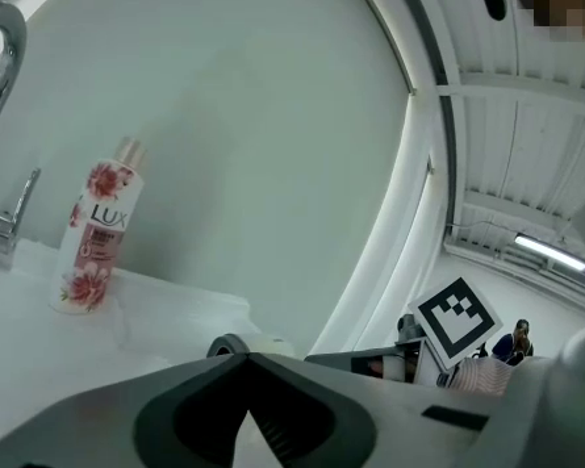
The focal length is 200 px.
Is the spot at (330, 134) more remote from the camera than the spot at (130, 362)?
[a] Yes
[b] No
[a]
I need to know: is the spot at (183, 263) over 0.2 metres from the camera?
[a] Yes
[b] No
[a]
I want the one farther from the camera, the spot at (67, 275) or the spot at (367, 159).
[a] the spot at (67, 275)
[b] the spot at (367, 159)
[b]
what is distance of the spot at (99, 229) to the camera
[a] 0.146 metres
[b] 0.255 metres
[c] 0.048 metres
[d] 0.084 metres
[a]
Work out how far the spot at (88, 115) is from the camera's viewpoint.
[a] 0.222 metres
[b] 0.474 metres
[a]
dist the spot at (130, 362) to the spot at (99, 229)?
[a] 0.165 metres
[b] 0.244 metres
[a]
